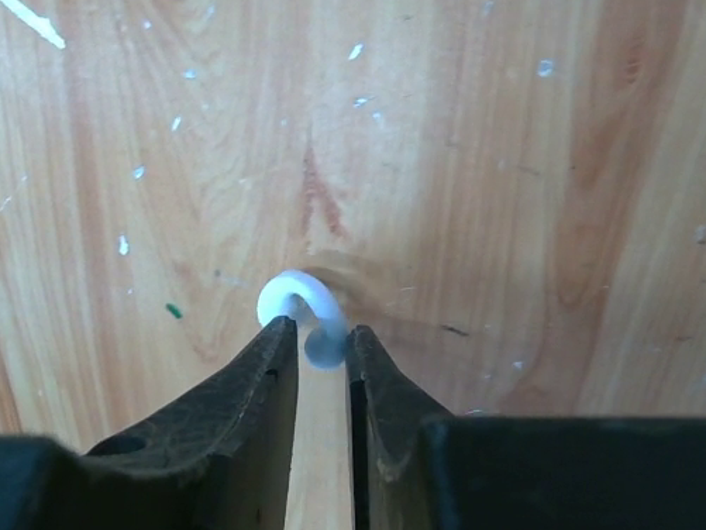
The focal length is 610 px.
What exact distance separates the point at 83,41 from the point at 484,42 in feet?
0.350

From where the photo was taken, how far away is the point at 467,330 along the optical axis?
0.491 ft

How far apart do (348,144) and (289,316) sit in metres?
0.051

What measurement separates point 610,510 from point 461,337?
0.395ft

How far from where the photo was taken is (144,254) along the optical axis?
0.598 feet

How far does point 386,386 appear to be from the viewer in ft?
0.332

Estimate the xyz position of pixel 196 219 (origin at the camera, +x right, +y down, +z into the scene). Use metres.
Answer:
(-0.044, -0.013, 0.169)

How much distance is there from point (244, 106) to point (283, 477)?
0.088 metres

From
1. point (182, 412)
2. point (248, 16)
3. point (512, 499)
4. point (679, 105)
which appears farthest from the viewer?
point (248, 16)

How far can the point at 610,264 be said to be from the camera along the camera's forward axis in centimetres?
13.0

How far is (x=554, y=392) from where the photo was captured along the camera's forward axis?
0.147m

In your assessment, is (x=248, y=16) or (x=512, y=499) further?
(x=248, y=16)

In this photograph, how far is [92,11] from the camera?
155 millimetres

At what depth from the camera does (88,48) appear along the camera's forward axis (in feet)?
0.525

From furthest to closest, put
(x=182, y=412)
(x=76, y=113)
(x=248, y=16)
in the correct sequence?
(x=76, y=113) → (x=248, y=16) → (x=182, y=412)

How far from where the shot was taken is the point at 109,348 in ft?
0.677

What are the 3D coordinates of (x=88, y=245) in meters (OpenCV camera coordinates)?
(-0.084, -0.006, 0.190)

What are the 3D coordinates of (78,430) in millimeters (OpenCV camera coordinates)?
(-108, 65, 234)

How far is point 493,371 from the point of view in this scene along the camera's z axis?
0.151 metres

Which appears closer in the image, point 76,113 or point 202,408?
point 202,408

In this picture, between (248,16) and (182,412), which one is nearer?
(182,412)

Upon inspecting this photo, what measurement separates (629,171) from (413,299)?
0.057 metres

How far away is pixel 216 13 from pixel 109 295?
10.0cm
